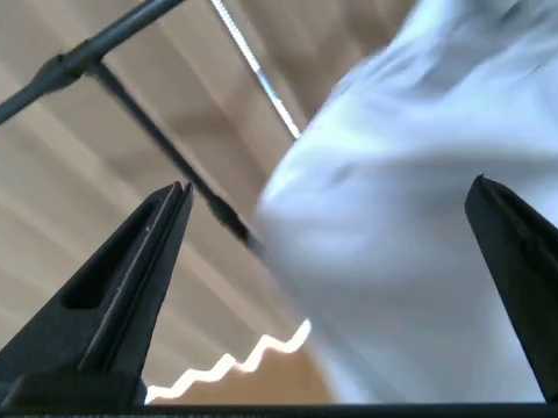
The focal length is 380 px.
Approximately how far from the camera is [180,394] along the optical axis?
1.437 meters

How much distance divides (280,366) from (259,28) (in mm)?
1075

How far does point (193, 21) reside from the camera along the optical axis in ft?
2.140

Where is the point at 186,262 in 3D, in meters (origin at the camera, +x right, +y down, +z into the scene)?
(-0.241, 0.143, 1.020)

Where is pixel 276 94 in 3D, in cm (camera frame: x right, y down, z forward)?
(-0.4, -22.5, 74.7)

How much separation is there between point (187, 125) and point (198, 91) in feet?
0.254

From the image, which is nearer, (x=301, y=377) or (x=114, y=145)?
(x=114, y=145)

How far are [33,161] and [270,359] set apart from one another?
0.961 metres

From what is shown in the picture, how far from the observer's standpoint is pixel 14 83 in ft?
2.268

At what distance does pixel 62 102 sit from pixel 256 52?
1.208ft

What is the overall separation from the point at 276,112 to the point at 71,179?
1.495 feet

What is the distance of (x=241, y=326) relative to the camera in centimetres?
122.3

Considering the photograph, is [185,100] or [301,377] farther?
[301,377]

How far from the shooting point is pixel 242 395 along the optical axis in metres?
1.313

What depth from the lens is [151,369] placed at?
1.315 m

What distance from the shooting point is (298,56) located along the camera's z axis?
0.702m

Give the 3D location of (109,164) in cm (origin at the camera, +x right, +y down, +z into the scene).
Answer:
(-34.8, -9.3, 80.7)

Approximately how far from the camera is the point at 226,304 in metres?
1.146

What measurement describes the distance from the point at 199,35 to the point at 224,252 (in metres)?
0.531

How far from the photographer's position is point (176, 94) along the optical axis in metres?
0.728

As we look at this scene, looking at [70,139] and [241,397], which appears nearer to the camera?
[70,139]
